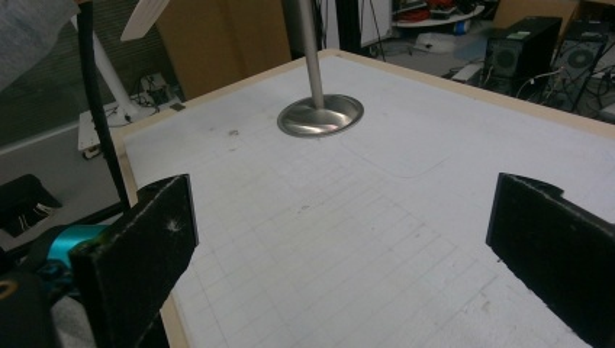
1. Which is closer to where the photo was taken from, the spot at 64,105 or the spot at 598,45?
The spot at 598,45
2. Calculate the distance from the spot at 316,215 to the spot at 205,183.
0.179 metres
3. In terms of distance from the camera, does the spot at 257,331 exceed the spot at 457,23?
No
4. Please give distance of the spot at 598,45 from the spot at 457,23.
1.815 metres
